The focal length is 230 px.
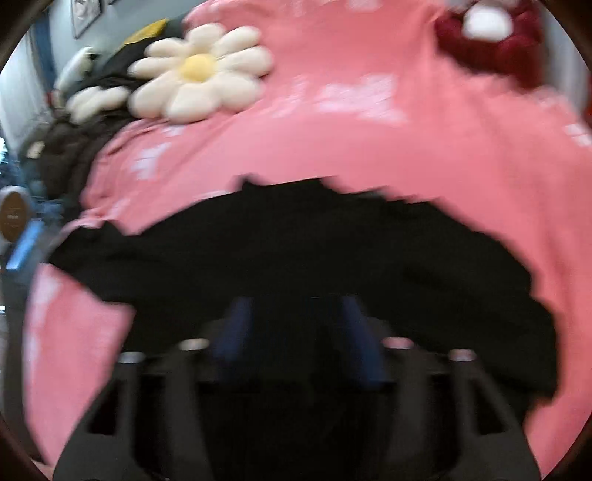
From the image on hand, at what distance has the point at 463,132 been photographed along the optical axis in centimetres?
38.1

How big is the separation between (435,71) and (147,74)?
91.8cm

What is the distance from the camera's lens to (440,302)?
0.494 feet

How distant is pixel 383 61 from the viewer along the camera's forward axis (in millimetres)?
513

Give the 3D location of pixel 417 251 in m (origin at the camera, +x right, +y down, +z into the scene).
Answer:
(0.107, 0.008, 0.182)

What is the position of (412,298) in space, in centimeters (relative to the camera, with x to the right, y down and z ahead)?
(9.0, 4.4, 15.7)

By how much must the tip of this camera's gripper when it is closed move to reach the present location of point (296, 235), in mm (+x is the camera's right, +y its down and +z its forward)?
(0, -42, 73)

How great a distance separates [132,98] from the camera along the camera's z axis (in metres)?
0.469

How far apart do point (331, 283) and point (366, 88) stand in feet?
1.996

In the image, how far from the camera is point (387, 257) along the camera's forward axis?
0.180 metres

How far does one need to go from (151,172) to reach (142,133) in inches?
8.64

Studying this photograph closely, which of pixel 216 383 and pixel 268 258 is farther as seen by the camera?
pixel 268 258

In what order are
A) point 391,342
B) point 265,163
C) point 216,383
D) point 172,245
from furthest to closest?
point 265,163, point 172,245, point 391,342, point 216,383

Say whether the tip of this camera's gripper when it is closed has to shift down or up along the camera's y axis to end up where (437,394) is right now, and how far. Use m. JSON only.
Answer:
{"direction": "down", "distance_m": 0.019}

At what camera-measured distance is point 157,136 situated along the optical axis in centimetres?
49.8

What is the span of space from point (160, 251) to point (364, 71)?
2.336 ft

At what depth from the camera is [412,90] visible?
481 millimetres

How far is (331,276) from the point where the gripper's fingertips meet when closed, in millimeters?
53

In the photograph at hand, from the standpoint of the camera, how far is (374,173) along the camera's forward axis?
0.929ft

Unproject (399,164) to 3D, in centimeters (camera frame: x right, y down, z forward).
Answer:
(15.3, -11.5, 30.4)

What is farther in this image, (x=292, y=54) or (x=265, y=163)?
(x=292, y=54)

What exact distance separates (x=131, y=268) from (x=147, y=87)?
642mm

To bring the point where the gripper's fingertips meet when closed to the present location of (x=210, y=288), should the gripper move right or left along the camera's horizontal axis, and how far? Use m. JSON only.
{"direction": "left", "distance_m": 0.071}

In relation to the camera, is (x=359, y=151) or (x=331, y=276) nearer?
(x=331, y=276)

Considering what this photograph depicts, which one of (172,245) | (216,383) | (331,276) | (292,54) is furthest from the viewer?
(292,54)

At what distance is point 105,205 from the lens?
1.474 feet

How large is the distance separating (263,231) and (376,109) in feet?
1.551
